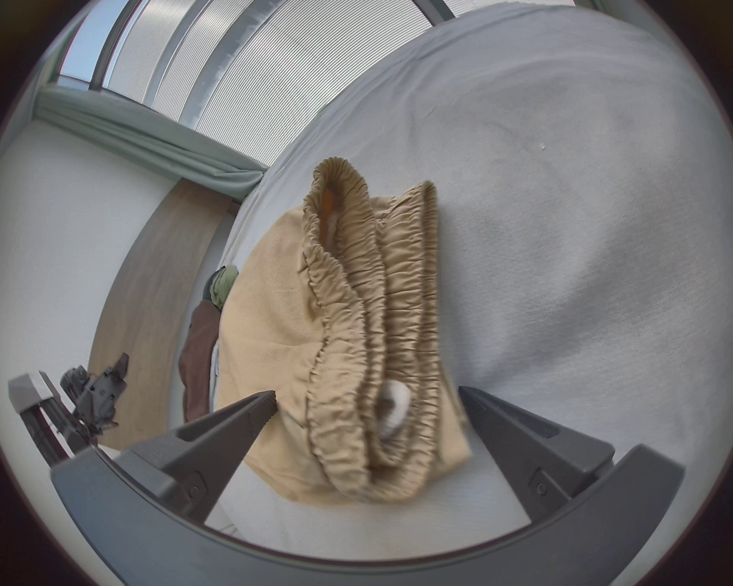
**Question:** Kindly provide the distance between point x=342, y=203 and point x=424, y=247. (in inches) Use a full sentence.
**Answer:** The straight-line distance between point x=342, y=203 and point x=424, y=247 is 2.1 in.

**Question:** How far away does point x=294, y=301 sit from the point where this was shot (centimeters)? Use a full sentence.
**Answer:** The camera is separated from point x=294, y=301 by 13.2 cm.

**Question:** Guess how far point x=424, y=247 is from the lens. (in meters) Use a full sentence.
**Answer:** Point x=424, y=247 appears at a camera distance of 0.089 m.

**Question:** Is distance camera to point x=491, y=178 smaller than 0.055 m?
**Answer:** no

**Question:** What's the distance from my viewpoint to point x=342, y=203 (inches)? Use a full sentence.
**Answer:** Looking through the camera, point x=342, y=203 is about 4.1 in away.

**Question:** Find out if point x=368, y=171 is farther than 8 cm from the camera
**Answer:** yes

